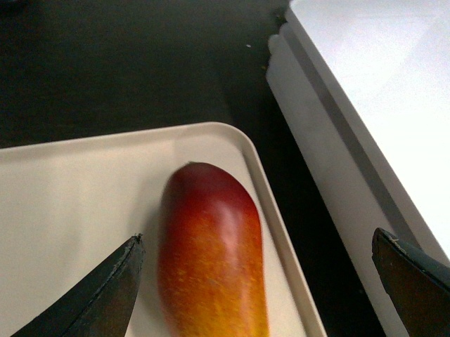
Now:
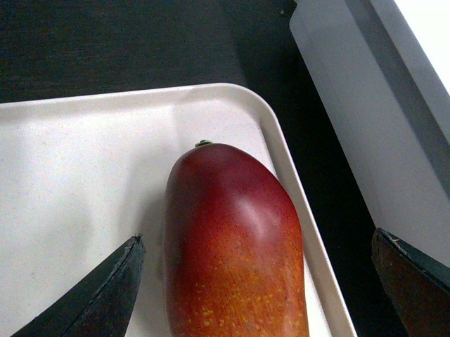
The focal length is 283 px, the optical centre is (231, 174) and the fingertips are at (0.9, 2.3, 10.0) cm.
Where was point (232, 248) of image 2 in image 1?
[201, 229]
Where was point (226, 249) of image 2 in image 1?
[197, 230]
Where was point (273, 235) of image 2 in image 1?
[233, 222]
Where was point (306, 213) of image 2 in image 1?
[274, 212]
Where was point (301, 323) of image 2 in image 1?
[253, 285]
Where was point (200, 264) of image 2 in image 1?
[178, 240]
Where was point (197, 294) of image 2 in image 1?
[175, 260]
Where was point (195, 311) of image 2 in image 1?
[173, 272]
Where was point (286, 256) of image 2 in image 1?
[243, 236]
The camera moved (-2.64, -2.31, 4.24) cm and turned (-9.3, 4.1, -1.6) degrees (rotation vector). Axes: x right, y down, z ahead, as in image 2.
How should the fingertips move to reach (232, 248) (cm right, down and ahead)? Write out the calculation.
In image 1: (201, 229)
Lens distortion: small
Without the rotation = (201, 229) rotated by (9.3, -4.1, 1.6) degrees = (180, 182)
Parallax in y = 182 - 248 = -66 px
Pixels from centre = 182 - 174 = 8 px
Depth = (focal length * move down - pixels from centre * move ahead) / parallax = (283 * (-2.31) - 8 * 4.24) / (-66) = (-653.73 - 33.92) / (-66) = -687.65 / (-66) = 10.4 cm
Right of the camera = (x - centre x) * depth / focal length = (232 - 231) * 10.4 / 283 = 0.0 cm
Down from the camera = (y - centre y) * depth / focal length = (248 - 174) * 10.4 / 283 = 2.7 cm
From the fingertips = (right, down, depth) - fingertips = (0.0, 2.7, 10.4) - (0.9, 2.3, 10.0) = (-0.9, 0.4, 0.4) cm
Between the fingers? yes
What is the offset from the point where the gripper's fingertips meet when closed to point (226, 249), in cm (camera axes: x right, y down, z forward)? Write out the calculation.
In image 1: (197, 230)
Lens distortion: small
Without the rotation = (197, 230) rotated by (9.3, -4.1, 1.6) degrees = (176, 182)
Parallax in y = 182 - 249 = -67 px
Pixels from centre = 182 - 174 = 8 px
Depth = (focal length * move down - pixels from centre * move ahead) / parallax = (283 * (-2.31) - 8 * 4.24) / (-67) = (-653.73 - 33.92) / (-67) = -687.65 / (-67) = 10.3 cm
Right of the camera = (x - centre x) * depth / focal length = (226 - 231) * 10.3 / 283 = -0.2 cm
Down from the camera = (y - centre y) * depth / focal length = (249 - 174) * 10.3 / 283 = 2.7 cm
From the fingertips = (right, down, depth) - fingertips = (-0.2, 2.7, 10.3) - (0.9, 2.3, 10.0) = (-1.1, 0.4, 0.3) cm
Between the fingers? yes
